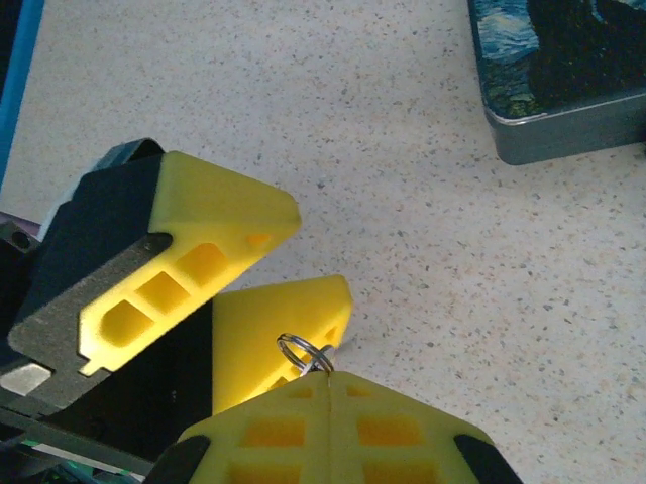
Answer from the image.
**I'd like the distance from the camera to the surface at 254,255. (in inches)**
The depth of the surface at 254,255 is 4.1 in.

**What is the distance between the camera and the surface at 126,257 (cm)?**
Along the camera's viewing axis, the surface at 126,257 is 8.6 cm out.

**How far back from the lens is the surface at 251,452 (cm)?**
The surface at 251,452 sits 6.0 cm from the camera.

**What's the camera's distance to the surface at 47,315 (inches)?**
In this image, the depth of the surface at 47,315 is roughly 3.3 in.

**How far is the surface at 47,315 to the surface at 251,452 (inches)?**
Measured in 3D, the distance from the surface at 47,315 to the surface at 251,452 is 2.2 in.

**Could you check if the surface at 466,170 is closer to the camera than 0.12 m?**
No

